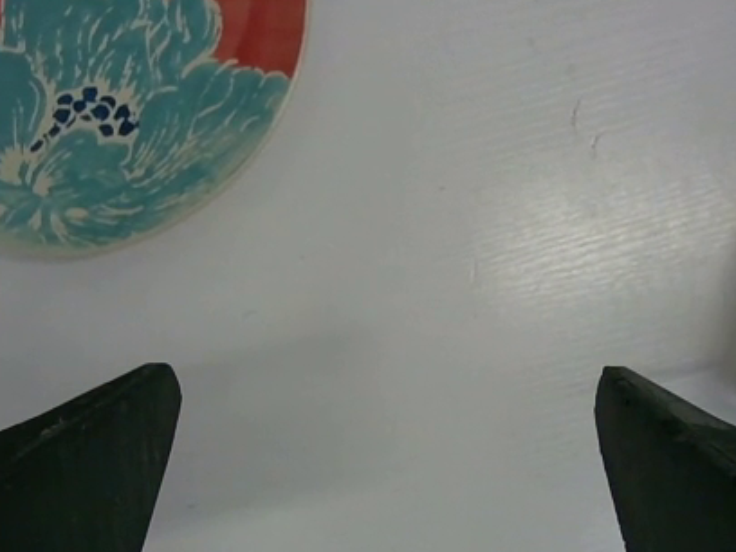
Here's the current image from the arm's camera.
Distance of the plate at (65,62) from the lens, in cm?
31.9cm.
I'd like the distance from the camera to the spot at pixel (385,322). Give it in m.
0.328m.
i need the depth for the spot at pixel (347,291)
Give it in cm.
32.8cm.
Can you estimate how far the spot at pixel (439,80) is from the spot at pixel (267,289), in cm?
12.4cm.
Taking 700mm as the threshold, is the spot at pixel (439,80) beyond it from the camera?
No.
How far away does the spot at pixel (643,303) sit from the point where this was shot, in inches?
12.8in.
